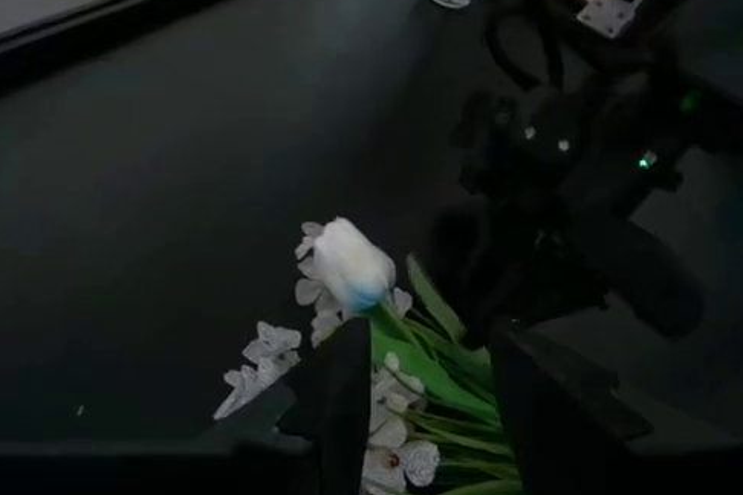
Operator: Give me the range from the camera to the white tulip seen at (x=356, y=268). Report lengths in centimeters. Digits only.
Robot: 24.8
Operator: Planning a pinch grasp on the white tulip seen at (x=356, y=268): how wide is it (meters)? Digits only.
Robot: 0.032
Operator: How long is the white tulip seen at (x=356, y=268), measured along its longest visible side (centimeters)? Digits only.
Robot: 4.5
